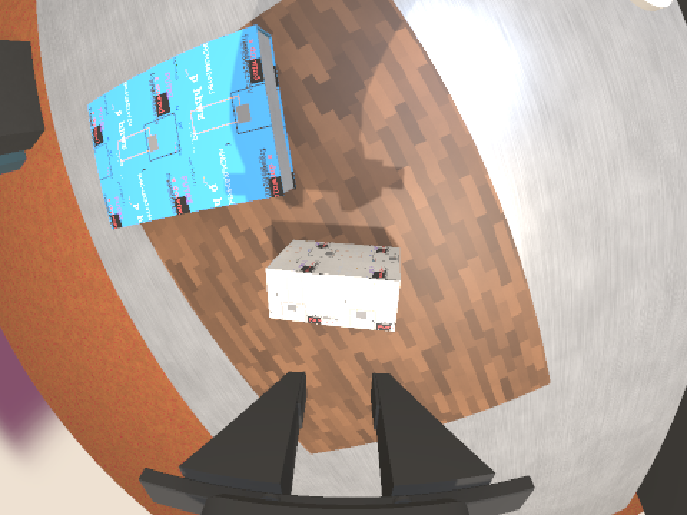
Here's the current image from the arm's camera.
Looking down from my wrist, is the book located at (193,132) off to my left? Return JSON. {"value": true}
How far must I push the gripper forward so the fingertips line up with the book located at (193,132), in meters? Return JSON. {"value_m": 0.149}
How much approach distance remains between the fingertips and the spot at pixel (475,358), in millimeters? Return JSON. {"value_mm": 155}
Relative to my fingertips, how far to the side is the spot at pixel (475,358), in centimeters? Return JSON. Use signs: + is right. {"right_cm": 14.1}
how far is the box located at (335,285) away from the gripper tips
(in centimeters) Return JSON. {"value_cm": 10.0}
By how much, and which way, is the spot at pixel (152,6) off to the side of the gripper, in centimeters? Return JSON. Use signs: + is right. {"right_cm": -20.0}
